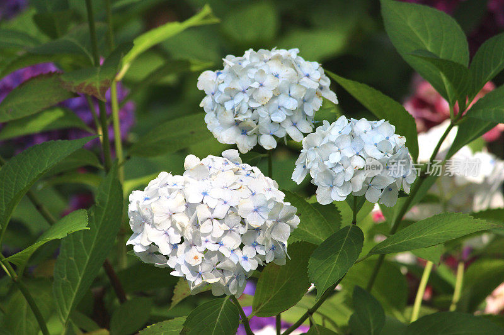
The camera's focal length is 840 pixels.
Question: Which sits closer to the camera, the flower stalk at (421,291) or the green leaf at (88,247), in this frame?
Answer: the green leaf

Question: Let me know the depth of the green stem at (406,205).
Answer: About 69.9 centimeters.

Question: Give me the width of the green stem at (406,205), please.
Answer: Something like 0.6 centimeters.

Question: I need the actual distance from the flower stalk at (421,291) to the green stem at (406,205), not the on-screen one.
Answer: Roughly 15.4 centimeters in a straight line.

